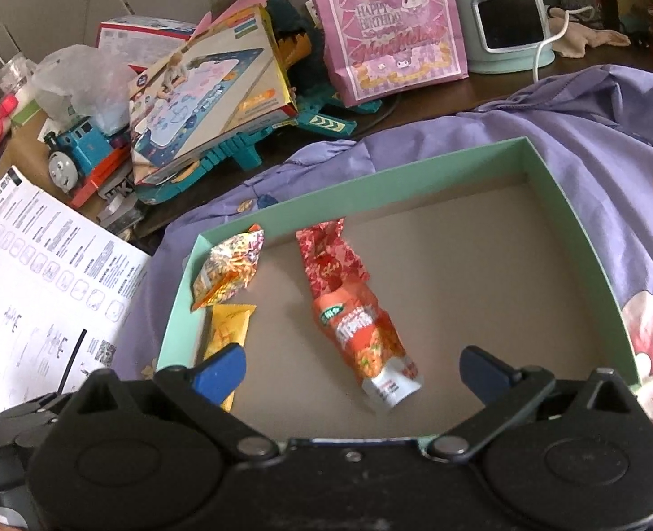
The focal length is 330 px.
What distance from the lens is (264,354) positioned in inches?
12.10

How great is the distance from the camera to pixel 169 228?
0.577 m

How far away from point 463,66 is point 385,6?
0.173 meters

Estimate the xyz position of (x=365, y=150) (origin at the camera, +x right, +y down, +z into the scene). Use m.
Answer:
(0.051, -0.155, 0.424)

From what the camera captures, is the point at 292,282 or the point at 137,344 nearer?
the point at 292,282

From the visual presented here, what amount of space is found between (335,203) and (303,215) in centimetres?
3.8

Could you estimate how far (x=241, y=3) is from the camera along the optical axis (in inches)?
21.54

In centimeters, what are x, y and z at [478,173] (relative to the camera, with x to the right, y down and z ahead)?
(14.6, -9.0, 29.0)

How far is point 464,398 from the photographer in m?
0.207

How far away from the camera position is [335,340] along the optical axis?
0.274m

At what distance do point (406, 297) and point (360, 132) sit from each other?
11.14 inches

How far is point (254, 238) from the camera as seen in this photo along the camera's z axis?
0.359 meters

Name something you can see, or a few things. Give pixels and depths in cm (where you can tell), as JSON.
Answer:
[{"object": "blue toy train", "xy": [83, 150], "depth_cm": 52.4}, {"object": "folded yellow-orange noodle packet", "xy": [229, 269], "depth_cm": 31.6}, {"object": "yellow snack bar", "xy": [227, 330], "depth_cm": 32.5}, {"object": "shallow mint-green box", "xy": [576, 222], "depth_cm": 18.5}, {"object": "pink gift bag", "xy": [393, 33], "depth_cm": 36.9}, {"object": "white instruction sheet", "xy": [38, 276]}]

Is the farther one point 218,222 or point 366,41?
point 218,222

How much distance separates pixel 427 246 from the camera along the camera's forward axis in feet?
0.975

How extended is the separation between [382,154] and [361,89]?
0.117m

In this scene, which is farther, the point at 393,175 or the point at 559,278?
the point at 393,175

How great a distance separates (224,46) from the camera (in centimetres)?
45.0
